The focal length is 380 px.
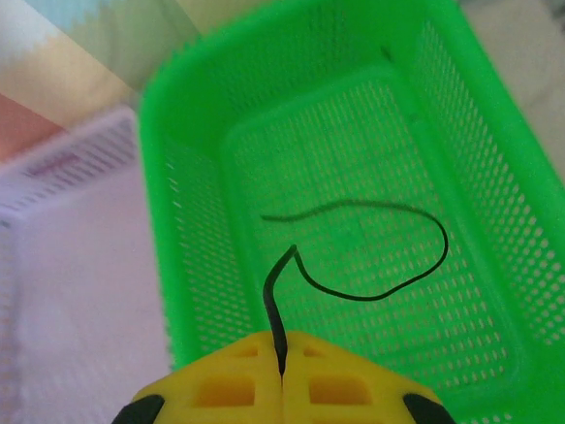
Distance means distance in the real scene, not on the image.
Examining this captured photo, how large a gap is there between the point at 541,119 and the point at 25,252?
1.859 feet

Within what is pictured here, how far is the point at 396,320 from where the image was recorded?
0.312 meters

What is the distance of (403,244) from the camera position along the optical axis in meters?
0.324

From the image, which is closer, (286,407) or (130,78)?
(286,407)

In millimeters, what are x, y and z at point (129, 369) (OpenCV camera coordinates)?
(-154, 158, 378)

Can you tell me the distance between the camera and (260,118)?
39.8cm

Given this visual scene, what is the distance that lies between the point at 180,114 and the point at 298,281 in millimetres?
188

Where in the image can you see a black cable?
(272, 311)

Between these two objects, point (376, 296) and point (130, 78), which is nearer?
point (376, 296)

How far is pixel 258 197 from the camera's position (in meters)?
0.378

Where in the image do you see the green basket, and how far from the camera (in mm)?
(189, 228), 315 mm

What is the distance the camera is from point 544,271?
0.235 m

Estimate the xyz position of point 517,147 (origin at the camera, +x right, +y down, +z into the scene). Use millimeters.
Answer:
(141, -38, 228)

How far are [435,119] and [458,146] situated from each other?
3.7 cm

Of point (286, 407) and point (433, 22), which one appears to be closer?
point (286, 407)

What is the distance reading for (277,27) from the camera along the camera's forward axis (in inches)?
12.66

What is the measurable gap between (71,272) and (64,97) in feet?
0.650

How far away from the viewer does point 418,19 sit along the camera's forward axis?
29.1cm

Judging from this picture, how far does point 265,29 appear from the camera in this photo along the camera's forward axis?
32.0cm
